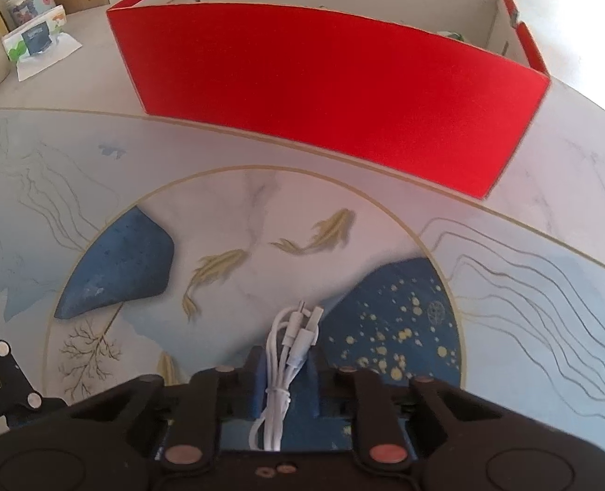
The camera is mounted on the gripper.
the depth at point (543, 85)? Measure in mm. 118 mm
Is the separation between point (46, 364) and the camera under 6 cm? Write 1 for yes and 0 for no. 0
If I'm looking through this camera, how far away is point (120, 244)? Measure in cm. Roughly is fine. 19 cm
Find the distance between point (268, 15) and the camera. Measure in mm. 143 mm
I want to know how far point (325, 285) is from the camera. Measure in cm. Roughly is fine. 17 cm
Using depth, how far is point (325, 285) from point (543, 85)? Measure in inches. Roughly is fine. 6 in
